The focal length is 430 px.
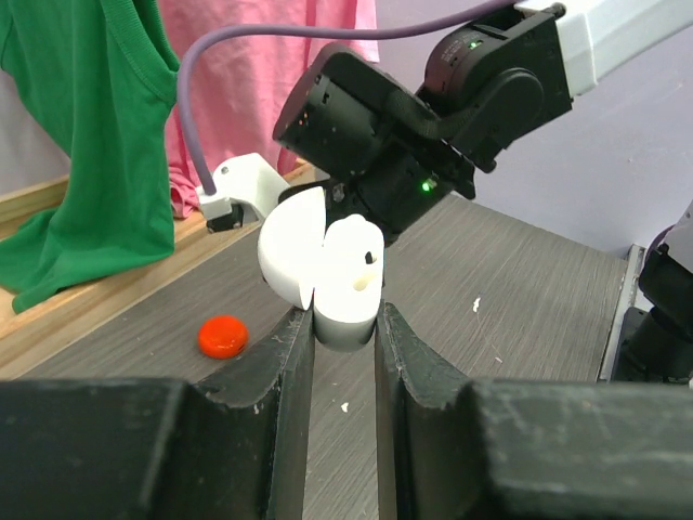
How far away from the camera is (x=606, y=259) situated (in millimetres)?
669

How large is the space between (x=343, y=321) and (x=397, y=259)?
0.482m

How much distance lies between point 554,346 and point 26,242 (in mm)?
631

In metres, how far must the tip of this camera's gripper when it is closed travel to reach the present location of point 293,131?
0.128

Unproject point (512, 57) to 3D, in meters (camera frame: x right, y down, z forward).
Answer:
(0.087, -0.107, 0.221)

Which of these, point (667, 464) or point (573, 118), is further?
point (573, 118)

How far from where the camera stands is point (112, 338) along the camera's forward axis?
424mm

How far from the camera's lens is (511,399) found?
0.114ft

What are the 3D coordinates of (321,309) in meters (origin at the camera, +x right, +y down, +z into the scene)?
(-0.007, 0.014, 0.125)

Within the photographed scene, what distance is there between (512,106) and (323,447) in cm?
29.4

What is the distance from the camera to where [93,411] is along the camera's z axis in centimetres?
3.3

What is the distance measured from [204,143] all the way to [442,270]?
41.0 centimetres

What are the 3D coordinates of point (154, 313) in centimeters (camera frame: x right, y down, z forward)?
(-20.9, 5.6, 46.0)

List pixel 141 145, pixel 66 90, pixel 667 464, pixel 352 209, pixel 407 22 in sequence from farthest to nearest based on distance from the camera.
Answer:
pixel 407 22 → pixel 66 90 → pixel 141 145 → pixel 352 209 → pixel 667 464

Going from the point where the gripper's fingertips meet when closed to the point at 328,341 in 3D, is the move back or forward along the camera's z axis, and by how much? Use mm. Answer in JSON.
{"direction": "back", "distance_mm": 20}

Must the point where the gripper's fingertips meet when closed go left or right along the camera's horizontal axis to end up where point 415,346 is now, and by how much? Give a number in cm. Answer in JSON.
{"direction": "right", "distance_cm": 1.9}

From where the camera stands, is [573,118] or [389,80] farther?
[573,118]

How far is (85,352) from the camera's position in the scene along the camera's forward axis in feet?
1.334

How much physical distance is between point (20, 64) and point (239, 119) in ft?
0.810

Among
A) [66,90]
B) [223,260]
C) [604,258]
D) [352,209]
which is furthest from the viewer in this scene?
[604,258]

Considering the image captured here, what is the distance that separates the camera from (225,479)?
0.053 m

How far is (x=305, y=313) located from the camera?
127mm

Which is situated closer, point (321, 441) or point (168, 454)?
point (168, 454)

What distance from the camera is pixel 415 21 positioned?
2.471 ft

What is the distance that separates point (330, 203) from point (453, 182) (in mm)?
82

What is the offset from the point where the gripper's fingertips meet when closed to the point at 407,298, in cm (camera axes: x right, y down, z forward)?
(7.9, 2.8, 38.2)

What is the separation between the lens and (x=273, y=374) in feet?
0.273
